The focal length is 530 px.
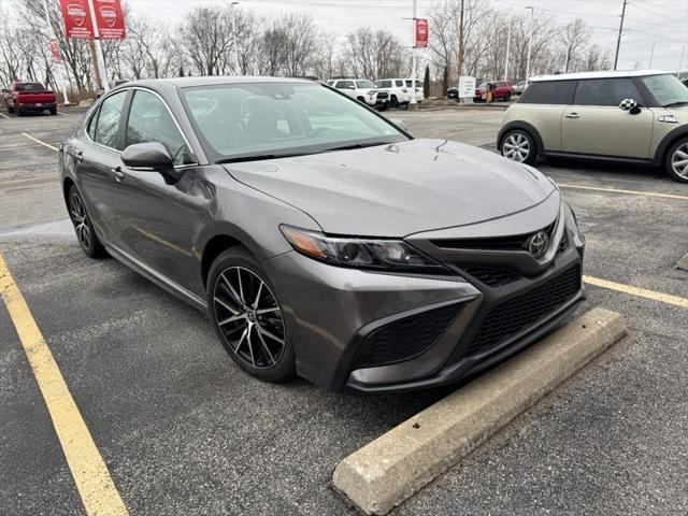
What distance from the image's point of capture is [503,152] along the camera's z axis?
9.48 m

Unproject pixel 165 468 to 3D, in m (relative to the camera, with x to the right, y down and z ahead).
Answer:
(-0.77, 0.91, 2.30)

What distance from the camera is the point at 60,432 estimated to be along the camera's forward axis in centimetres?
257

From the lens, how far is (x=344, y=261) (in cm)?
220

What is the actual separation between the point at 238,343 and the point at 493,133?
43.7 feet

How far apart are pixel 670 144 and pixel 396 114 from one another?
68.0ft

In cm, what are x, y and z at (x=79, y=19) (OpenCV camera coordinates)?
(-1140, -1024, 2284)

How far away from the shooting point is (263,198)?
254cm

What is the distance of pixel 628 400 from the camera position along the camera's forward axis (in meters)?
2.58

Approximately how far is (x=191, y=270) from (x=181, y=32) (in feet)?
220

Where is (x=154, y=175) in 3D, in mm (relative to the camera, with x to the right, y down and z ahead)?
(-1189, -515, 3328)

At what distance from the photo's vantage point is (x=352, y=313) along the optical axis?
84.4 inches

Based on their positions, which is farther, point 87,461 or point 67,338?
point 67,338

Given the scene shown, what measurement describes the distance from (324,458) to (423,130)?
15898 millimetres

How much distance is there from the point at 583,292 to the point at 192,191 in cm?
221

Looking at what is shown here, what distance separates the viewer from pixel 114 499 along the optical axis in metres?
2.13

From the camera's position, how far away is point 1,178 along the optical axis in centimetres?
1102

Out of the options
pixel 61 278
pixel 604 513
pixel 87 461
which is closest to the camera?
pixel 604 513

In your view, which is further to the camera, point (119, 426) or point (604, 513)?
point (119, 426)

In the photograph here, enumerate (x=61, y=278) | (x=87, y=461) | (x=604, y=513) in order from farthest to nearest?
(x=61, y=278), (x=87, y=461), (x=604, y=513)

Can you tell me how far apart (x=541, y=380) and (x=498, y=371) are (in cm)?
21

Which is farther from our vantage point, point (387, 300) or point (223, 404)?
point (223, 404)

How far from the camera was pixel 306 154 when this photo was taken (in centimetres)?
313
